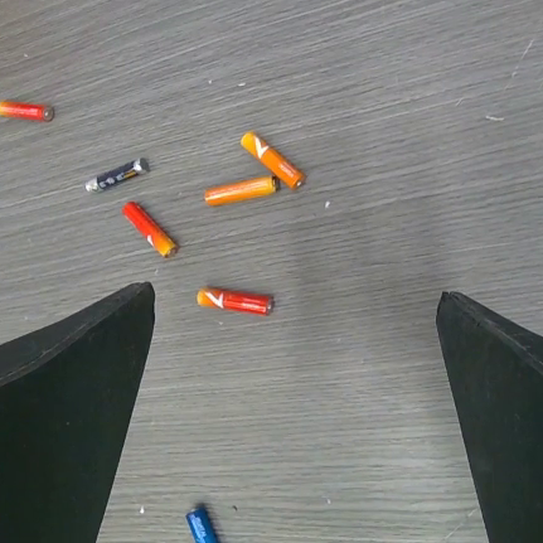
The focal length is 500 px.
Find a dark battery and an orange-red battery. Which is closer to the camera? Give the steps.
Dark battery: at (106, 180), depth: about 30.6 cm
Orange-red battery: at (209, 297), depth: about 27.6 cm
Compare the depths: 27.6 < 30.6
Closer to the camera: orange-red battery
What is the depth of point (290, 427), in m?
0.266
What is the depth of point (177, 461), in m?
0.285
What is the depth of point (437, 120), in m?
0.255
